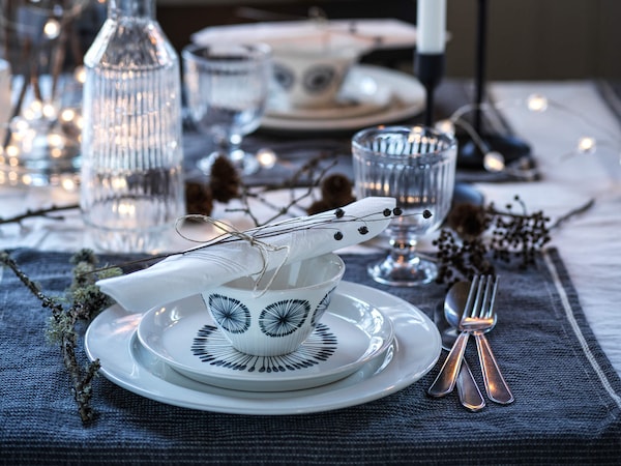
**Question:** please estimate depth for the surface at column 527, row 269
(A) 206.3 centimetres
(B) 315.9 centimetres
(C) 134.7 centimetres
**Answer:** (C)

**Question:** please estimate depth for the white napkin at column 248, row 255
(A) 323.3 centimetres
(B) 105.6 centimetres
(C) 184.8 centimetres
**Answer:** (B)

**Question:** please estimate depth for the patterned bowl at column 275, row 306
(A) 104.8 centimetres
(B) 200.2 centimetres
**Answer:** (A)

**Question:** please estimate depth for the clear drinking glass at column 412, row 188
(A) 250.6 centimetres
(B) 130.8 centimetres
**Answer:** (B)

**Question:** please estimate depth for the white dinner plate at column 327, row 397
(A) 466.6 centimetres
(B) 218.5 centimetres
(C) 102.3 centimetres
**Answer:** (C)

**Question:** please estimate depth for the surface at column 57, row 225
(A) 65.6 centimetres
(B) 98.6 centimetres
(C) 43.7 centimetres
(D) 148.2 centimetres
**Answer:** (D)

